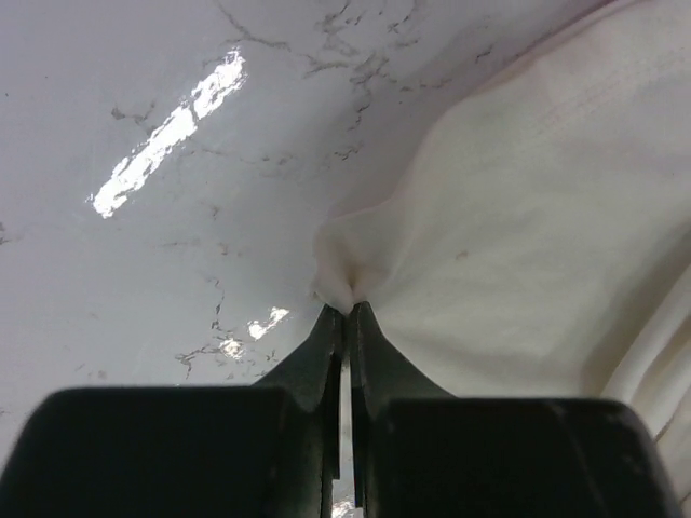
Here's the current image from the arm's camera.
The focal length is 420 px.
Between the spot at pixel x=361, y=58 and the spot at pixel x=54, y=21, what's the distance in millimeters? -> around 79 millimeters
please estimate depth for the spot at pixel x=361, y=58
Give it in millimeters. -> around 119 millimeters
distance from camera to the spot at pixel x=126, y=187 in millimeters? -> around 126 millimeters
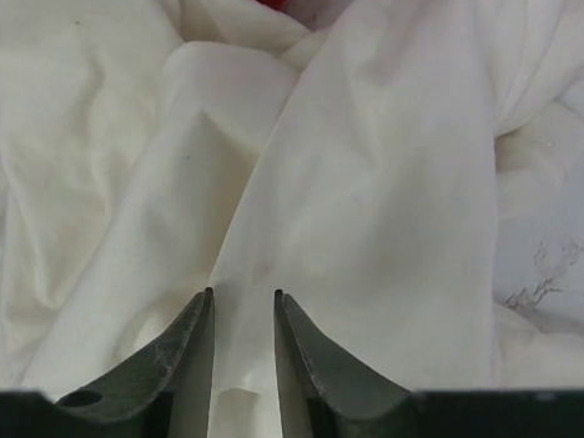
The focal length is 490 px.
Between the spot at pixel x=577, y=207 and the spot at pixel x=389, y=371, what's the distance in millimeters? -> around 103 millimeters
please estimate depth for the spot at pixel x=9, y=253
Give it in millimeters. -> around 239 millimeters
distance from camera to the spot at pixel x=115, y=338 in millimeters? -> around 155 millimeters
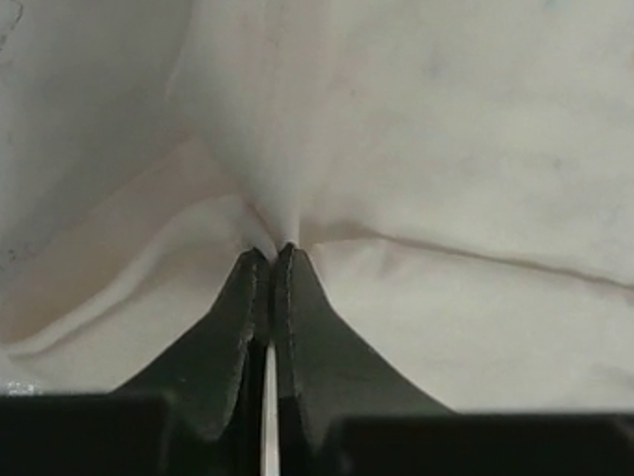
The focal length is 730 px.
Between the spot at pixel x=575, y=253 and the spot at pixel x=530, y=367, what's the distance in millimeters? -> around 48 millimeters
please estimate depth for the spot at pixel x=333, y=409
Give it in millimeters. -> around 75 millimeters
distance from camera to the spot at pixel x=237, y=86 in millimeters? -> around 170 millimeters
